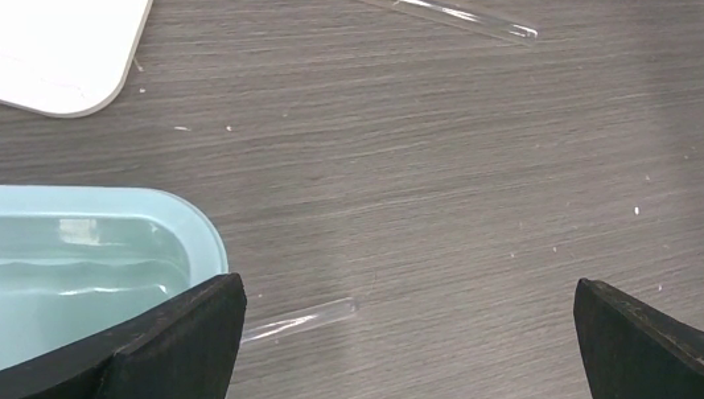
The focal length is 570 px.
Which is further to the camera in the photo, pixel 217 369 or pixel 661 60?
pixel 661 60

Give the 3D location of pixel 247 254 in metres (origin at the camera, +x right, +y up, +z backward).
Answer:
(-0.063, -0.034, -0.363)

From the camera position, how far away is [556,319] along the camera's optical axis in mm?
393

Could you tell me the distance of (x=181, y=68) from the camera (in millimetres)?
376

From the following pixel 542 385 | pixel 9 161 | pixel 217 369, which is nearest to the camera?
pixel 217 369

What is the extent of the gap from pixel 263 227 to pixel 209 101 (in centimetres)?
8.8

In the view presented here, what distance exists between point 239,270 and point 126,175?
3.45 inches

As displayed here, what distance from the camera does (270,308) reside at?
0.359 m

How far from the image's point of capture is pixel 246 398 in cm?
34.7

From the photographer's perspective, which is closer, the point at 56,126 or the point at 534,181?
the point at 56,126

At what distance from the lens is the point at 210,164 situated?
369mm

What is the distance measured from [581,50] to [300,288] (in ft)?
0.937

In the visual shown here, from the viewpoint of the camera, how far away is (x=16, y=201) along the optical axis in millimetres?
207

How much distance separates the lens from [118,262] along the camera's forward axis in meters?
0.323

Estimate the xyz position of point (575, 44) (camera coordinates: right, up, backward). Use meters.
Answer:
(0.177, 0.123, -0.437)

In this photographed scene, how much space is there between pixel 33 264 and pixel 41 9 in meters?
0.154

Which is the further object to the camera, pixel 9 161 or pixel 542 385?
pixel 542 385

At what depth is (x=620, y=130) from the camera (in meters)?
0.431

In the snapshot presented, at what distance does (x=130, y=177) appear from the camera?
35.8cm

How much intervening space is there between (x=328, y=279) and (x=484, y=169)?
136mm

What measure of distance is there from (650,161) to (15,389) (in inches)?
17.93

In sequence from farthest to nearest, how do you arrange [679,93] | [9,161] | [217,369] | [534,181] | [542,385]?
1. [679,93]
2. [534,181]
3. [542,385]
4. [9,161]
5. [217,369]

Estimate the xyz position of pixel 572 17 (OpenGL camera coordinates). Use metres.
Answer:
(0.176, 0.145, -0.442)
